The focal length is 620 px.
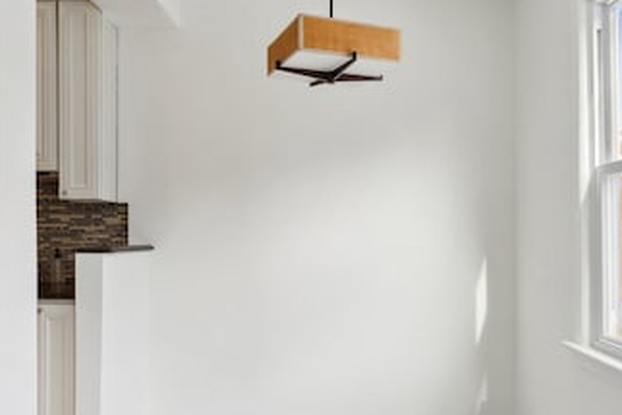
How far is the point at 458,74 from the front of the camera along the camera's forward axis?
12.7 ft

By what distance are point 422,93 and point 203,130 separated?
1375 millimetres

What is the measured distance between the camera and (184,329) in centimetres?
384

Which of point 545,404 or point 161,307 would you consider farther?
point 161,307

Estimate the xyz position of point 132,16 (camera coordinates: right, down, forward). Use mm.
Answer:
(-1024, -1094, 3676)

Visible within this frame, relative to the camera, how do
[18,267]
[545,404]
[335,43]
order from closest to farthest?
[18,267] → [335,43] → [545,404]

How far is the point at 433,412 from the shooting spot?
375 centimetres

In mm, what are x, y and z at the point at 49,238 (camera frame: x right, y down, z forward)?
(-1617, 199, 3888)

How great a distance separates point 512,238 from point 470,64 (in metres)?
1.11

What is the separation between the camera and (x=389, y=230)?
3832 millimetres

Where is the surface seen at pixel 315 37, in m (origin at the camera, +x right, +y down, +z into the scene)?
(0.02, -0.61, 2.26)

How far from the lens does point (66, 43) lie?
3.63 metres

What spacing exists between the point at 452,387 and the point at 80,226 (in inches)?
99.0

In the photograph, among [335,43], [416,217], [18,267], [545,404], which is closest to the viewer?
[18,267]

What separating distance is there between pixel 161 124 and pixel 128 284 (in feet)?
3.38

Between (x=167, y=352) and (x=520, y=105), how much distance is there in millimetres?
2644

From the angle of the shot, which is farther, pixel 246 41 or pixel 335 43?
pixel 246 41

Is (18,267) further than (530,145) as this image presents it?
No

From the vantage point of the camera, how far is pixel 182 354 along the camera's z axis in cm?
382

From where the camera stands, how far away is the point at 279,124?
3.88 meters

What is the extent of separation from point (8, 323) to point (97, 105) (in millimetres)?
2067

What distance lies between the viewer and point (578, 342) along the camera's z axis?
9.06ft

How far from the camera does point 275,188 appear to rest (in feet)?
12.7
